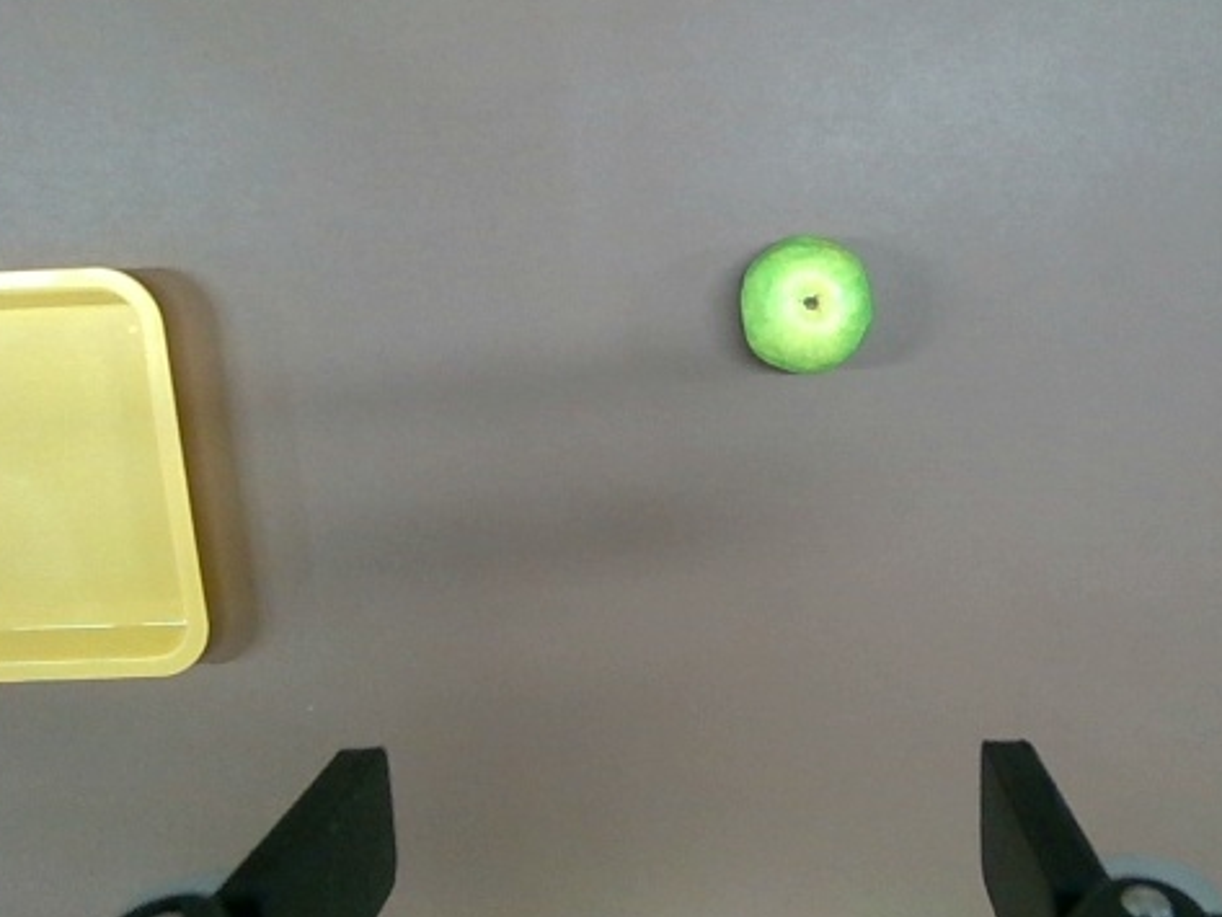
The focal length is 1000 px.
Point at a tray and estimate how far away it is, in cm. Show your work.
Location: (50, 473)
Edge pixels: (51, 273), (65, 678)
Span in the image = sqrt((65 - 51)^2 + (678 - 273)^2) = 405 px
Actual span ≈ 26.5 cm
Depth = focal length * actual span / span in the image = 1000 * 26.5 / 405 = 65.4 cm
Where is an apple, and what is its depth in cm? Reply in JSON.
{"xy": [807, 303], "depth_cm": 54.8}
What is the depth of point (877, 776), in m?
0.67
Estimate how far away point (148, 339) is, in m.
0.60
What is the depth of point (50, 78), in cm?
60.4
